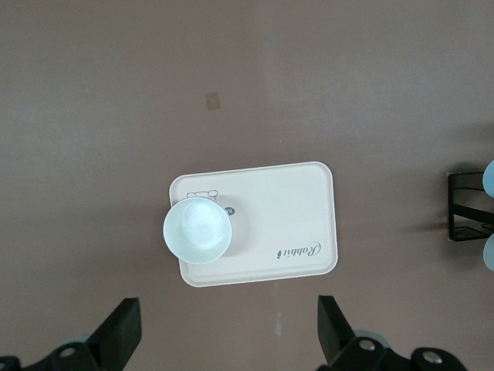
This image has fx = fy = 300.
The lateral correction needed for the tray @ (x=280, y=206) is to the right.
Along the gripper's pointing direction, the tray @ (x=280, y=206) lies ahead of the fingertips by 40.6 cm.
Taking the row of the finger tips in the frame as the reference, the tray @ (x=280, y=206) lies above it.
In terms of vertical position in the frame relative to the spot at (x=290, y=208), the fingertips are further down.
